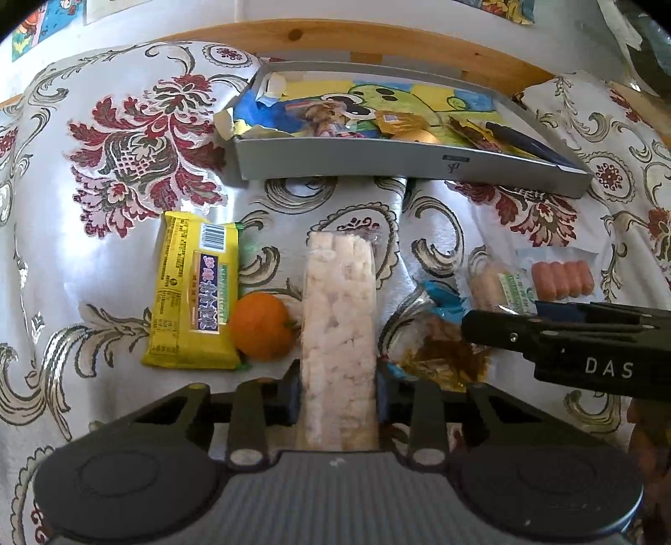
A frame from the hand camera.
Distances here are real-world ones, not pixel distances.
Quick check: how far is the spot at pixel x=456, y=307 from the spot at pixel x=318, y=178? 0.157 m.
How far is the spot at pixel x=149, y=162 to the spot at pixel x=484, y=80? 0.498 m.
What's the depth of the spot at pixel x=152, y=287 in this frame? 0.163 m.
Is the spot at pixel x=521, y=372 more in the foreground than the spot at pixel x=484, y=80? Yes.
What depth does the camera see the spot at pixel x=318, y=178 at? 0.254 m.
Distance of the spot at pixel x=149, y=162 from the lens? 0.192 m.
